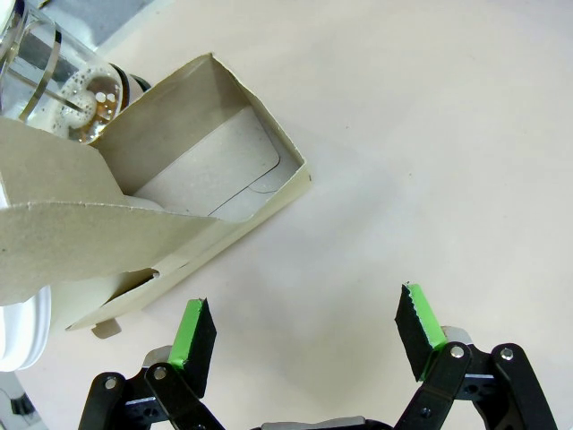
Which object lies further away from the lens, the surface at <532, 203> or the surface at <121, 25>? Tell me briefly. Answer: That would be the surface at <121, 25>.
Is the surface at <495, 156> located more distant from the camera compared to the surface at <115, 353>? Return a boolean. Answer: False
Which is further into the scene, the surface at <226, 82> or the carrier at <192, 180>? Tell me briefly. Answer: It's the carrier at <192, 180>.
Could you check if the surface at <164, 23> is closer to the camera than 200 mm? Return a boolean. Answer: False
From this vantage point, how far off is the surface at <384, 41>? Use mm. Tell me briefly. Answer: Depth: 239 mm.
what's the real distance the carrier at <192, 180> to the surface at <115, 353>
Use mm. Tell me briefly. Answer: They're about 177 mm apart.
